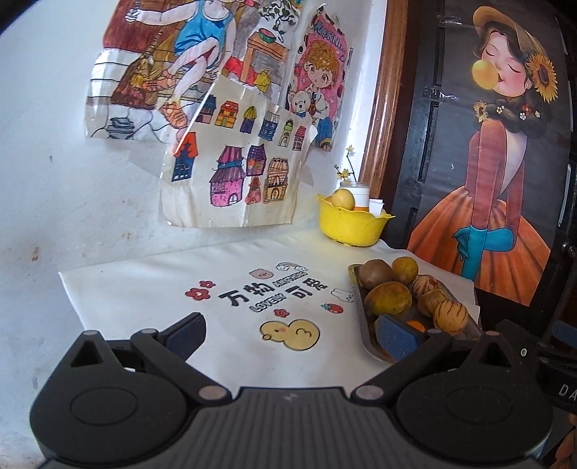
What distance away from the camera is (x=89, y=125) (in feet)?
0.765

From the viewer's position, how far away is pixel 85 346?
7.1 cm

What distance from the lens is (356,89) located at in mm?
718

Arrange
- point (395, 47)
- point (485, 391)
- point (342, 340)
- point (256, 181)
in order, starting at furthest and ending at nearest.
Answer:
point (395, 47)
point (256, 181)
point (342, 340)
point (485, 391)

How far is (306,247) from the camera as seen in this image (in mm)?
599

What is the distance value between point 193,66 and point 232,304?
1.159ft

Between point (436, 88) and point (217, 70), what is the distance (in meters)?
0.846

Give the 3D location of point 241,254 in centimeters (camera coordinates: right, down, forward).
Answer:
(-8.9, 0.7, 47.6)

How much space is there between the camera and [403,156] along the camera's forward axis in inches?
35.03

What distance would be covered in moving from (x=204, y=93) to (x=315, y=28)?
36.3 cm

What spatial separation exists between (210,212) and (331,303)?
0.255 metres

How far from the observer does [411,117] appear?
0.841 metres

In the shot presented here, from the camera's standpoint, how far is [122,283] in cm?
28.6

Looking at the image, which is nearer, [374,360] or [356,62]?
[374,360]

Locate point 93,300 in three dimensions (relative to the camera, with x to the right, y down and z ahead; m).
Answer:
(-0.222, 0.056, 0.236)

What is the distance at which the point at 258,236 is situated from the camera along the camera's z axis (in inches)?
23.10

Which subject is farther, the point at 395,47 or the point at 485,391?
the point at 395,47

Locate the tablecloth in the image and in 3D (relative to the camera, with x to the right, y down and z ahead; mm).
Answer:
(151, 289), at (-172, 48, 297)
